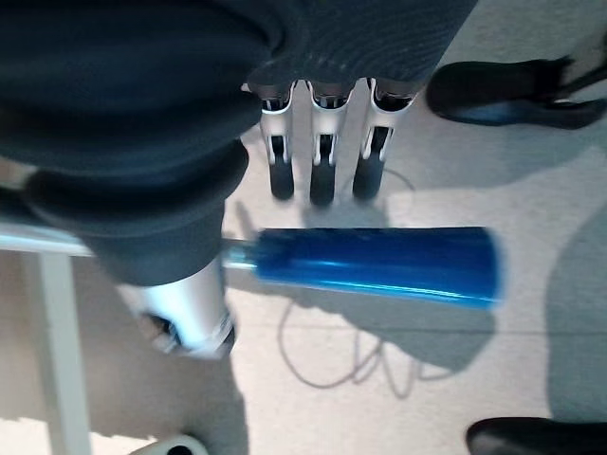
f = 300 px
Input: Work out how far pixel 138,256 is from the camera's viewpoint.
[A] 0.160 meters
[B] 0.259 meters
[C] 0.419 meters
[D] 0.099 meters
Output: [D]
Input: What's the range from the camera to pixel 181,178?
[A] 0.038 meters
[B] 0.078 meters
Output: [B]
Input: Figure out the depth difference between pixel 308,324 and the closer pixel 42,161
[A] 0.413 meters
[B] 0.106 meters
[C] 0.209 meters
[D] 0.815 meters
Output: [A]
